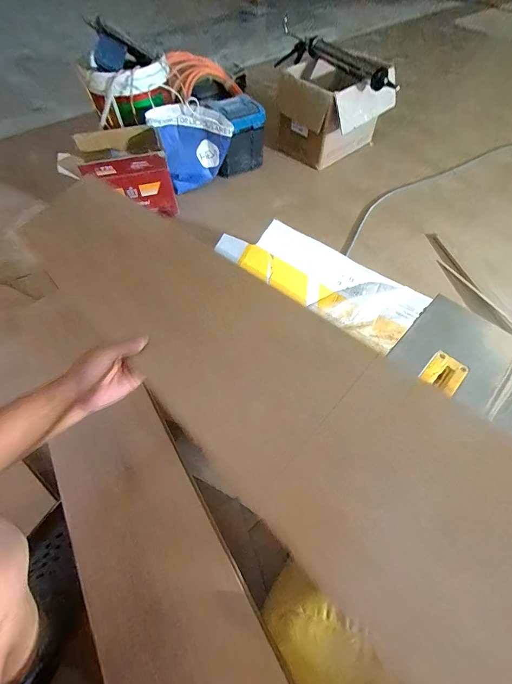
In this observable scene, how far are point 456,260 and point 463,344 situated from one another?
622 millimetres

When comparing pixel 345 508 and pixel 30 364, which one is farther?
pixel 30 364

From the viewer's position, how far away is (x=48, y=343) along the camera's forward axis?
80.8 centimetres

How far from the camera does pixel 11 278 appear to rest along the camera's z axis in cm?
88.1

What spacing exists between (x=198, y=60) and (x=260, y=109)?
0.378m

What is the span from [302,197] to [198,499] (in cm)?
108.6

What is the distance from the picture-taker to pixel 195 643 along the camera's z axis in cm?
40.5

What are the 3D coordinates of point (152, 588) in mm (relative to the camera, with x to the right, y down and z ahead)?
(-153, 365, 447)

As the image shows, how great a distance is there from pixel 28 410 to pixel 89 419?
0.428 ft

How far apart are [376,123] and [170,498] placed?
150.4 cm

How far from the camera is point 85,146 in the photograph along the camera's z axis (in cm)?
94.7

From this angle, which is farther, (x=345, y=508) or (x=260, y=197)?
(x=260, y=197)

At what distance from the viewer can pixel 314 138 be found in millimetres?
1118

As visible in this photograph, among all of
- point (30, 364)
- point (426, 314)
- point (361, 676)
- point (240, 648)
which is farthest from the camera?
point (30, 364)

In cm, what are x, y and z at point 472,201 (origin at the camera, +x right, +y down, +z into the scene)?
(74.8, -48.6, 104.3)

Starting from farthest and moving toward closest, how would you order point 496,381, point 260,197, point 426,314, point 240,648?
point 260,197 → point 426,314 → point 496,381 → point 240,648

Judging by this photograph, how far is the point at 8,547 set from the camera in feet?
0.809

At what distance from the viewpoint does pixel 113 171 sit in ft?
2.897

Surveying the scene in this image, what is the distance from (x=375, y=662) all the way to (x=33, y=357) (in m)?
0.914

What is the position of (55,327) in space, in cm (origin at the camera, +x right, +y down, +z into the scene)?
(-53.9, -4.0, 81.0)

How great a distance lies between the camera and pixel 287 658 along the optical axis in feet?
1.182

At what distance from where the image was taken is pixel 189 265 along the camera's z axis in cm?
83.9

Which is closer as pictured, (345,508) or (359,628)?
(359,628)
